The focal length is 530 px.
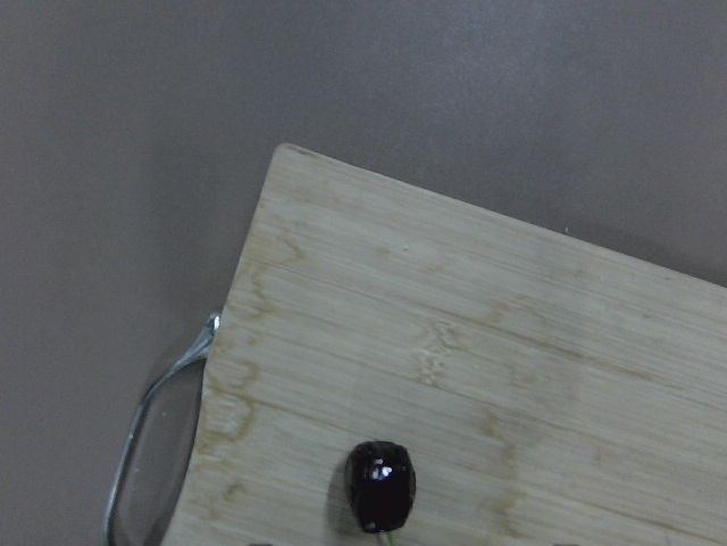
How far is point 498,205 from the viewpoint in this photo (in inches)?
7.79

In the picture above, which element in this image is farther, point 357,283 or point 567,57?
point 567,57

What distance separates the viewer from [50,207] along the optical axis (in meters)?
0.189

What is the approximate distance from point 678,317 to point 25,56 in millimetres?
252

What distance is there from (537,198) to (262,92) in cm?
11.0

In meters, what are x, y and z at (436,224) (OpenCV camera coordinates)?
(0.025, -0.016, 0.181)

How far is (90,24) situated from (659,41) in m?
0.214

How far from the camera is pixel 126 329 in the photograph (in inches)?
7.47

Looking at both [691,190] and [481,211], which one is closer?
[481,211]

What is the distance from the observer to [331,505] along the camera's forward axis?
17.7 centimetres

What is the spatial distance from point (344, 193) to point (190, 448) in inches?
4.21

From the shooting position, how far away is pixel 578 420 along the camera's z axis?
18.2cm

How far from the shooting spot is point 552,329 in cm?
18.2

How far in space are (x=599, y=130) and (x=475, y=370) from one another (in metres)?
0.104

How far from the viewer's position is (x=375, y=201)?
0.590 ft

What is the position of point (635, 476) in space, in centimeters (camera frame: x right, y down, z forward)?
(9.4, 7.1, 18.3)

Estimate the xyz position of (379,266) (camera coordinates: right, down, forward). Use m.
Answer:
(0.005, -0.002, 0.179)

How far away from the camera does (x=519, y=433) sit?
181 mm

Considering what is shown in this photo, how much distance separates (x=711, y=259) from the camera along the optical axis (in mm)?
202

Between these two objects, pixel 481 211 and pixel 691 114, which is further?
pixel 691 114

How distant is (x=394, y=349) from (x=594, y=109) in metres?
0.120
